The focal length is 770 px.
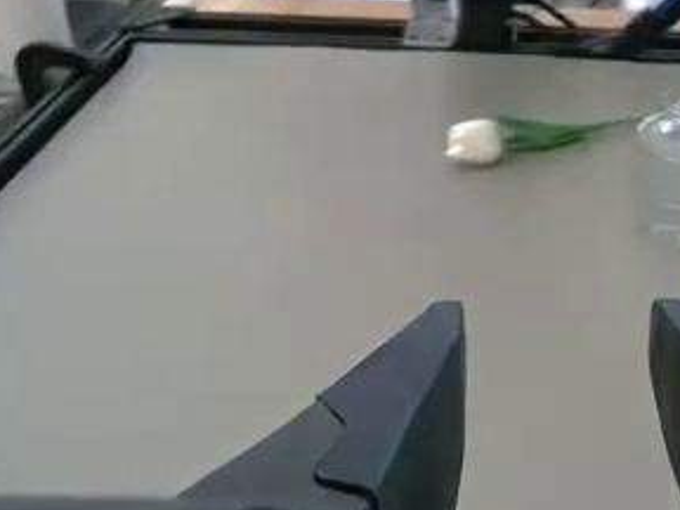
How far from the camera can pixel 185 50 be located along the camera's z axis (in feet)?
2.61

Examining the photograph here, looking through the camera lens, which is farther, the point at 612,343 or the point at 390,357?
the point at 612,343

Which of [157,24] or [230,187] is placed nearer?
[230,187]

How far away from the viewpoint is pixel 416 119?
658 millimetres

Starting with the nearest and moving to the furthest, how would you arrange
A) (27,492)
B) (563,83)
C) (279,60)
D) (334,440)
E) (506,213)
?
(334,440)
(27,492)
(506,213)
(563,83)
(279,60)

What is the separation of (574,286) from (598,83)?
0.938ft

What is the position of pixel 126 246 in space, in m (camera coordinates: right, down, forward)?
(-0.141, -0.007, 0.555)

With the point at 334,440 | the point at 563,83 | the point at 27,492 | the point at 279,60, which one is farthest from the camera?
the point at 279,60

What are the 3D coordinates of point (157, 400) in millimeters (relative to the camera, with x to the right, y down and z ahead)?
(-96, 78, 445)

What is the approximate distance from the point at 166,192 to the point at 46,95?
19.3 cm

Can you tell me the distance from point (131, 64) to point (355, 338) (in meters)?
0.44

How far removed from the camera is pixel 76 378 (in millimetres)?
465

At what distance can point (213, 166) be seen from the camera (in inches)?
24.57

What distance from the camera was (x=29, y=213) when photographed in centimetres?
59.5

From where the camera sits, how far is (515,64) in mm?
725

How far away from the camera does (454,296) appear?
48.6 cm

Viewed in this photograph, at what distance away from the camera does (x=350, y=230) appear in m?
0.55

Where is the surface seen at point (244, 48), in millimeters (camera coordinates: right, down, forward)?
(-93, -208, 787)

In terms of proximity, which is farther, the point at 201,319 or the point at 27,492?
the point at 201,319

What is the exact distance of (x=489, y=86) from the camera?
2.277ft

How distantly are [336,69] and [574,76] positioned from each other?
0.753ft

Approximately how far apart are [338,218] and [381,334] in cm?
12.1

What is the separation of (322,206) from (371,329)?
0.13 meters
